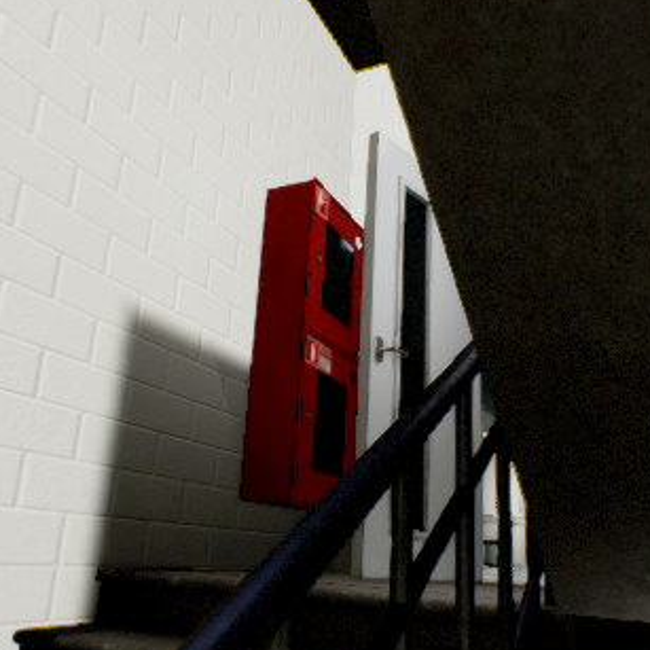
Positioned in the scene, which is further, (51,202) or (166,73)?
(166,73)

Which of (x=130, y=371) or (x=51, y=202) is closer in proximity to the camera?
(x=51, y=202)

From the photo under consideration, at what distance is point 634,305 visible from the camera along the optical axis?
94cm

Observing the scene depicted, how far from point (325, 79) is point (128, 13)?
1.88 meters

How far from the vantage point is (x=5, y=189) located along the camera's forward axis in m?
2.09

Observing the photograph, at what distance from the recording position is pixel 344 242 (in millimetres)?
3702

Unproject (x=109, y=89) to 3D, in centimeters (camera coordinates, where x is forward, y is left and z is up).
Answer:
(256, 82, 88)

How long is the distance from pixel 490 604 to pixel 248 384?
176cm

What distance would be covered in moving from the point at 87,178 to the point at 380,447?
1.96 metres

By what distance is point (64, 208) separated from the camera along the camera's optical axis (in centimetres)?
230

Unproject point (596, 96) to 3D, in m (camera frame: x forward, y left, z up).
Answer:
(0.77, -0.30, 0.25)

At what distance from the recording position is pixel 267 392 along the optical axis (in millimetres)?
3169

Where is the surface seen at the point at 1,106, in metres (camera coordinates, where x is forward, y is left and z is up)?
(2.11, 1.02, 0.68)

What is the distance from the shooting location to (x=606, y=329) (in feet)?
3.22

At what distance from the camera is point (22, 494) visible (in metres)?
2.03

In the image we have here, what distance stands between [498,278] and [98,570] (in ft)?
6.13

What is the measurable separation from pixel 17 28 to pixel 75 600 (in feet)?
6.14

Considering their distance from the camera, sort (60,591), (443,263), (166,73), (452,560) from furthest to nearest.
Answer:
1. (443,263)
2. (452,560)
3. (166,73)
4. (60,591)

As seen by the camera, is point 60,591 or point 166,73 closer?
point 60,591

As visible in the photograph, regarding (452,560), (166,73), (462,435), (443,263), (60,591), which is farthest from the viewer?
(443,263)

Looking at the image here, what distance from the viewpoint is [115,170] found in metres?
2.54

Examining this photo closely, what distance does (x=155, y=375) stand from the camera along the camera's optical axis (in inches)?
104

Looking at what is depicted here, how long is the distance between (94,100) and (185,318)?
91 centimetres
